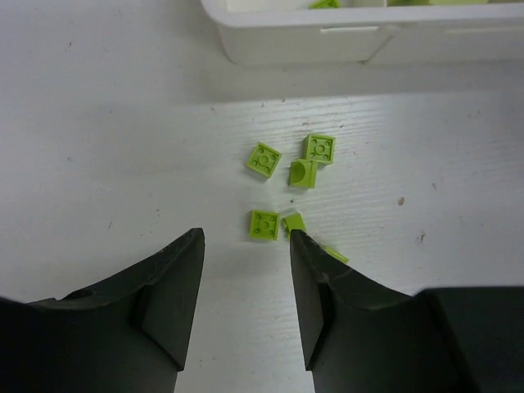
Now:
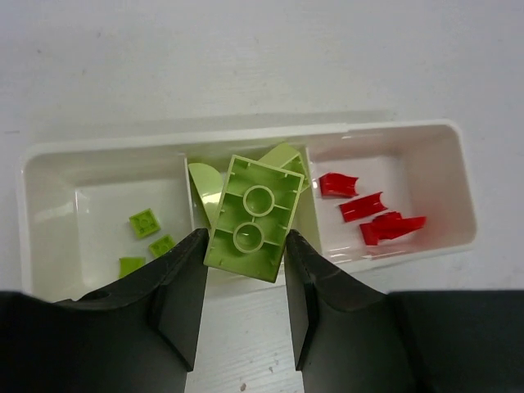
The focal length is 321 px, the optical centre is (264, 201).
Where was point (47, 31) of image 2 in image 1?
out of view
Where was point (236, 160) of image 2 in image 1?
moved
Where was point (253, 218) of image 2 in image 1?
moved
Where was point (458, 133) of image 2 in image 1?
out of view
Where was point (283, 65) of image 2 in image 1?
out of view
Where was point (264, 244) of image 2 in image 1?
moved
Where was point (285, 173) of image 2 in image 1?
moved
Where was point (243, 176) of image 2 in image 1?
moved
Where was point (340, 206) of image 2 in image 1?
out of view
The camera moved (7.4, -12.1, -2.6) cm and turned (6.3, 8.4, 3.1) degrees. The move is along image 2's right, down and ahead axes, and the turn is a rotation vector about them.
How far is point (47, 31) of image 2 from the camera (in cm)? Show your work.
Match in image 1: out of view, so can't triangulate
Depth ~ 23.9 cm
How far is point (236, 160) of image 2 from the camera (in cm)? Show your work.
Match in image 1: it moved, so can't triangulate
Depth ~ 13.5 cm
